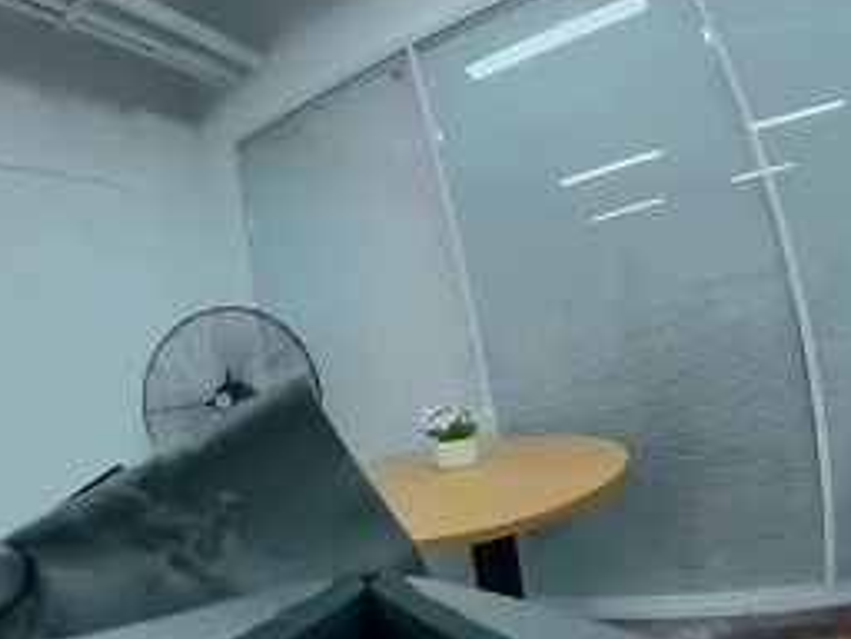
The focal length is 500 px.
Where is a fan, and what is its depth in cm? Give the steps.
Position in the image: (221, 357)
Opposite edges: (145, 392), (297, 342)
Size in pixels = sqrt((297 - 145)^2 + (392 - 342)^2) = 160 px
Real size: about 72.6 cm
Depth = focal length * real size / size in pixels = 500 * 72.6 / 160 = 226.9 cm
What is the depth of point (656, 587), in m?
1.506
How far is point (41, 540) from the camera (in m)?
0.181
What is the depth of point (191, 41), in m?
2.203
